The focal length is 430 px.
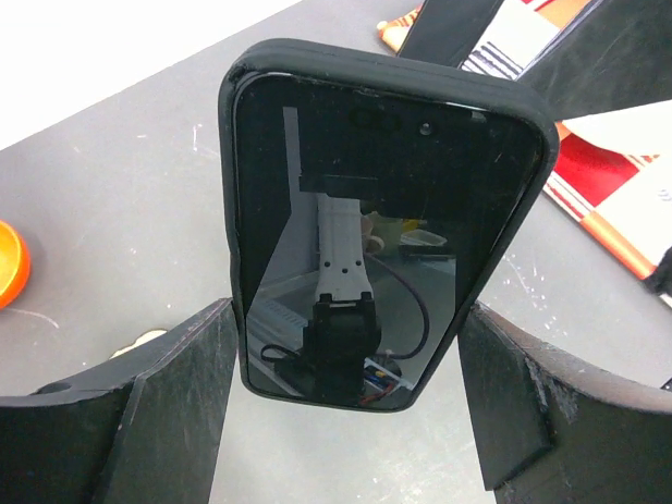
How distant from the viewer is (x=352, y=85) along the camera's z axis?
0.08m

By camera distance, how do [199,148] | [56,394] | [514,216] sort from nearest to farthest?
[56,394] → [514,216] → [199,148]

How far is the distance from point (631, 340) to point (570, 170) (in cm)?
21.2

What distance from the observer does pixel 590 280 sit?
474mm

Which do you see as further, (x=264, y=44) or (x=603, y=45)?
(x=603, y=45)

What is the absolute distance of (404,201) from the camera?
104mm

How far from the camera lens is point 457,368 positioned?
1.457 feet

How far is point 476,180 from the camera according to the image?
97 millimetres

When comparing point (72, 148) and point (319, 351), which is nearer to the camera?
point (319, 351)

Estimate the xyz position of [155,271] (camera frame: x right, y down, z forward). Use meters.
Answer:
(-0.211, 0.023, 0.499)

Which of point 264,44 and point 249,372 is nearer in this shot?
point 264,44

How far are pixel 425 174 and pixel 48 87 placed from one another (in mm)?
668

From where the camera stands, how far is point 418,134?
90 millimetres

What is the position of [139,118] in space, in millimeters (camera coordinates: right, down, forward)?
(-268, -184, 586)

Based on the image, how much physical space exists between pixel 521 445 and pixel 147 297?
472 millimetres

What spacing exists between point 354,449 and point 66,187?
47.5 cm

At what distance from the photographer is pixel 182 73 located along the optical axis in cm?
61.3

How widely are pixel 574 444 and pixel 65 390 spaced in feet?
0.28

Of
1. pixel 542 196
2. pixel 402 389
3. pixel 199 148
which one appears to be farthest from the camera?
pixel 199 148

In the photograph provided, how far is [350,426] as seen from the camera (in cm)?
42.7

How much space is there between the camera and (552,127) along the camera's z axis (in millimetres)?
87

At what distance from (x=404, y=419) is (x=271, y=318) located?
0.34m

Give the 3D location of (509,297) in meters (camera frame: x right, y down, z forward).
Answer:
(0.194, 0.051, 0.470)
